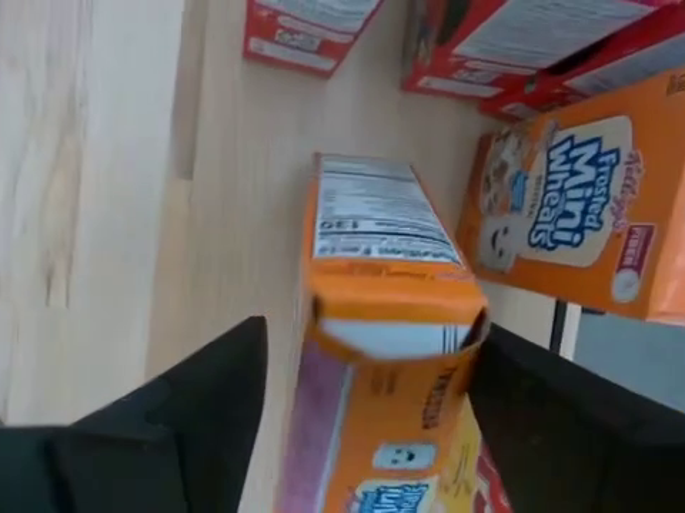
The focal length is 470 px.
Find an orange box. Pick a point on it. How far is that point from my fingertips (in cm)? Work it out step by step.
Where the fingertips would meet: pixel (365, 338), depth ≈ 10.9 cm
Orange box: pixel (618, 218), depth ≈ 13.9 cm
Forward = object depth - fingertip depth = 13.9 - 10.9 = 3.0 cm
Right of the fingertips ≈ 7.9 cm
Down from the fingertips ≈ -3.1 cm
Total distance = √(forward² + right² + down²) = √(3.0² + 7.9² + (-3.1)²) = 9.0 cm
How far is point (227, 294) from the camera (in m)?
0.222
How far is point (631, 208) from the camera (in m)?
0.135
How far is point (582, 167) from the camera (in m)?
0.158
